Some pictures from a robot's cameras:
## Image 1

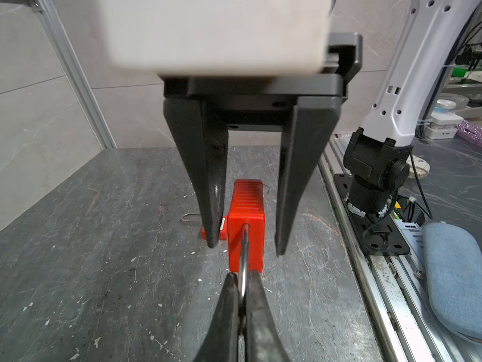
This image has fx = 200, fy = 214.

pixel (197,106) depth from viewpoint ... 9.1cm.
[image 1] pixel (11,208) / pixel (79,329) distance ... 38.6cm.
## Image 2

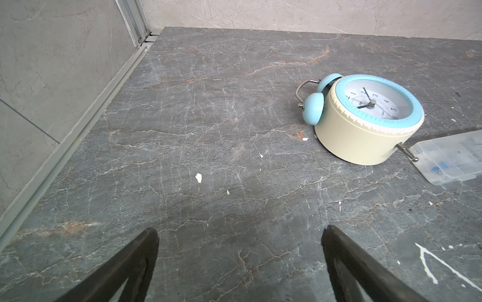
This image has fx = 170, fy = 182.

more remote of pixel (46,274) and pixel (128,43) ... Pixel (128,43).
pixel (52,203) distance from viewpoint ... 16.1cm.
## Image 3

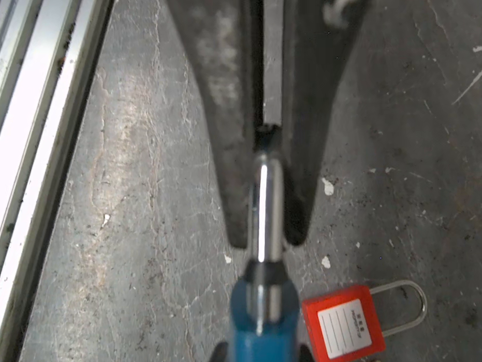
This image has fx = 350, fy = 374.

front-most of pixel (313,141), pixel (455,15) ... Pixel (313,141).
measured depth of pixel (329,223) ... 26.2cm.
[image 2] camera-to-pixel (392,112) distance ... 15.8cm.
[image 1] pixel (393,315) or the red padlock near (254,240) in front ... The red padlock near (254,240).
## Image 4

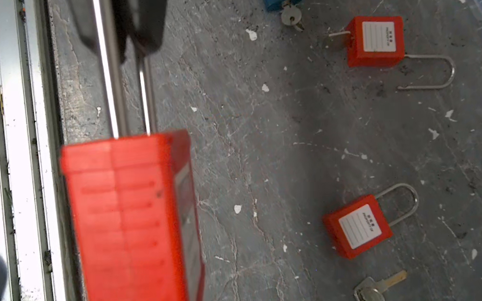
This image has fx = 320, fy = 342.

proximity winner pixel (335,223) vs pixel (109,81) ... Pixel (109,81).
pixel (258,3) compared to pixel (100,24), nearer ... Pixel (100,24).
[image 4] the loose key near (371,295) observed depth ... 30.2cm.
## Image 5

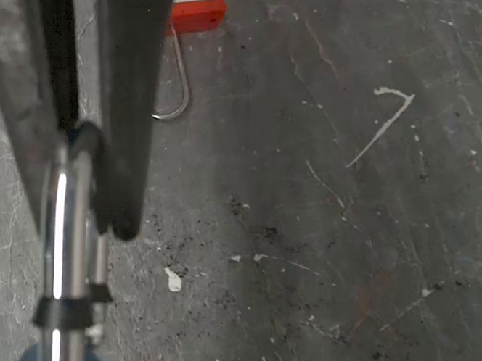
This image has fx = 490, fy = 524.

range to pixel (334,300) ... 31.0cm.
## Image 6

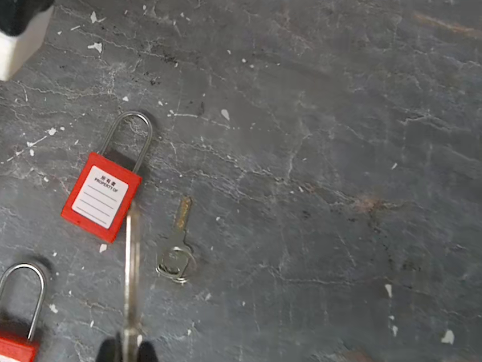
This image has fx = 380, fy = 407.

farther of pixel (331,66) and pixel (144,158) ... Pixel (331,66).
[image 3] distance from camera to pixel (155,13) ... 28.5cm.
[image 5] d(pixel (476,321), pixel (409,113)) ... 12.0cm.
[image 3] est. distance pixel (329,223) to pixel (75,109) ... 20.9cm.
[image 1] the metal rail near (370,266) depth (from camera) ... 32.6cm.
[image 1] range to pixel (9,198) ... 47.7cm.
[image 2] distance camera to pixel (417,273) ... 13.2cm.
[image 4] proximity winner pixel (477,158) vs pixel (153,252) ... Pixel (153,252).
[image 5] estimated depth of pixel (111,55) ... 6.9cm.
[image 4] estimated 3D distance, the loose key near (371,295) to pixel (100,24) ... 31.7cm.
